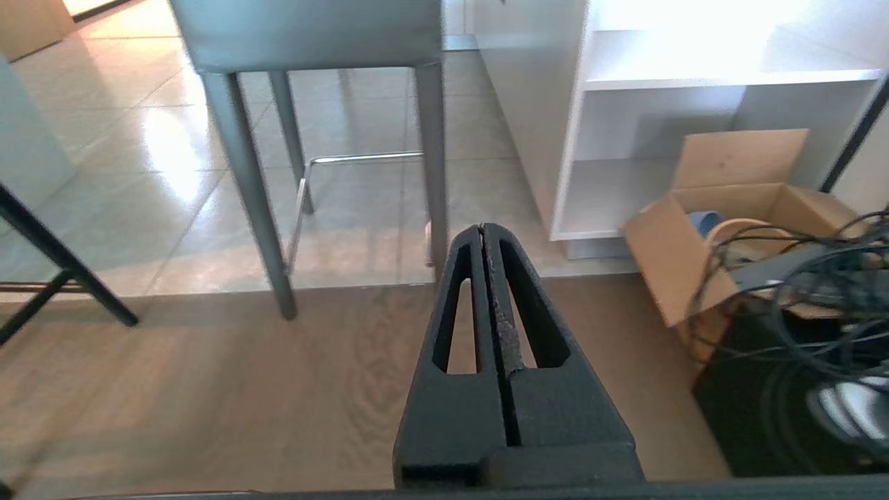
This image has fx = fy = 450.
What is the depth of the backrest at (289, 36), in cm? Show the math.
True size ≈ 37.0 cm
Opposite edges: (183, 36), (441, 36)
Size in pixels = 441 - 183 = 258 px
Depth = focal length * true size / size in pixels = 450 * 37.0 / 258 = 64.5 cm
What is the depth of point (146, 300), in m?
1.041
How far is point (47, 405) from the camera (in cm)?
83.6
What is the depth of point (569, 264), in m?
1.106
